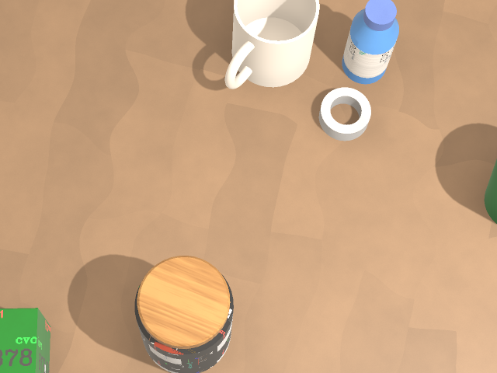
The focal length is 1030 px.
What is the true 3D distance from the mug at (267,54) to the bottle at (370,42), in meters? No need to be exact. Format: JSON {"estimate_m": 0.10}
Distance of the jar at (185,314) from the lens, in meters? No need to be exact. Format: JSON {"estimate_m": 0.85}
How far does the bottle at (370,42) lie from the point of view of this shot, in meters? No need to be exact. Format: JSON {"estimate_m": 1.00}
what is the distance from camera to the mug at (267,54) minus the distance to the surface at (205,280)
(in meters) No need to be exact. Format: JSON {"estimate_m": 0.14}
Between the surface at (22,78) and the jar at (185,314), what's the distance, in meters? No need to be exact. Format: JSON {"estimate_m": 0.35}
